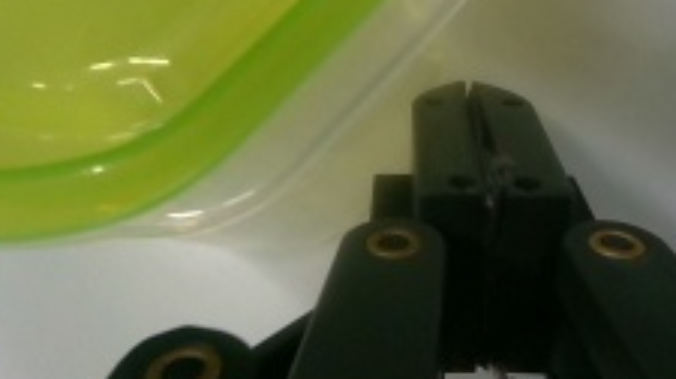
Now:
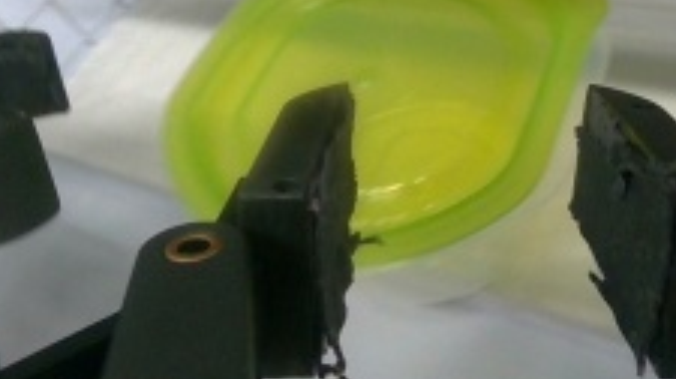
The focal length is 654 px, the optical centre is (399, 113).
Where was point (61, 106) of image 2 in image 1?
moved
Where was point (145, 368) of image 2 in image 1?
on the gripper
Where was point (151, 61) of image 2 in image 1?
out of view
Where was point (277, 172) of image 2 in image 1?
on the gripper
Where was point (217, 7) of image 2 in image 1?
out of view
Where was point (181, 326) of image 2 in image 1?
on the gripper
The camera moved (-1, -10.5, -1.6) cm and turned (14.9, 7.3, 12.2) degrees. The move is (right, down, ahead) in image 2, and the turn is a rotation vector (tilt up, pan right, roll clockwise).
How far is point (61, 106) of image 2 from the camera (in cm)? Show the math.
In image 1: it moved, so can't triangulate
Depth by eye ≈ 17.2 cm
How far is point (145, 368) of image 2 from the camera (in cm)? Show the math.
In image 1: it moves with the camera, so can't triangulate
Depth by eye ≈ 5.4 cm
